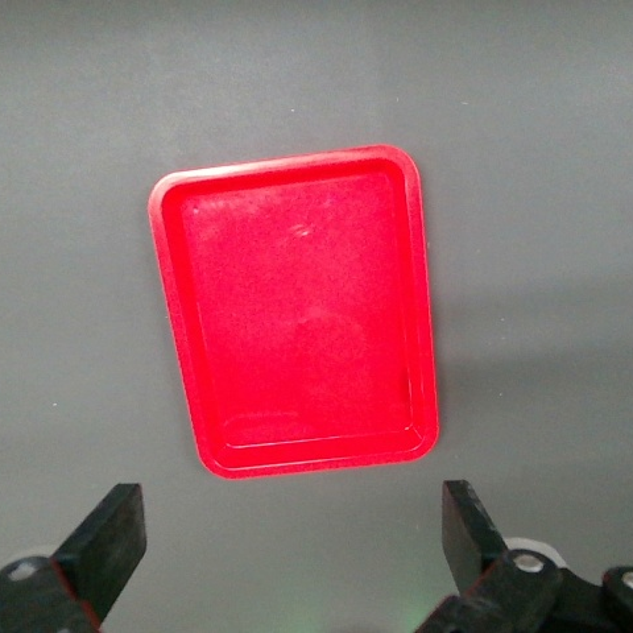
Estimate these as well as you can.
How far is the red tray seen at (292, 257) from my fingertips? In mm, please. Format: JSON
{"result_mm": 391}
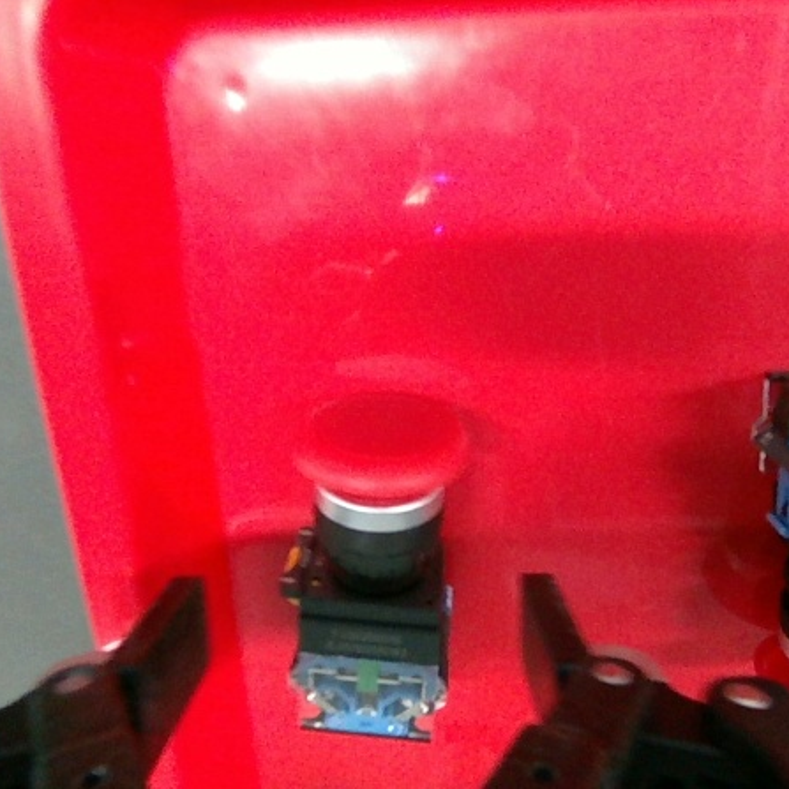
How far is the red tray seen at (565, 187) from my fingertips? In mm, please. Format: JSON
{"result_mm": 113}
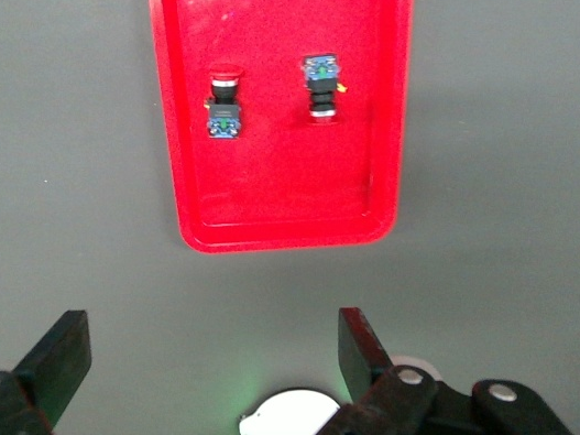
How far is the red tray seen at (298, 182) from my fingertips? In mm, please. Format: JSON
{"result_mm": 377}
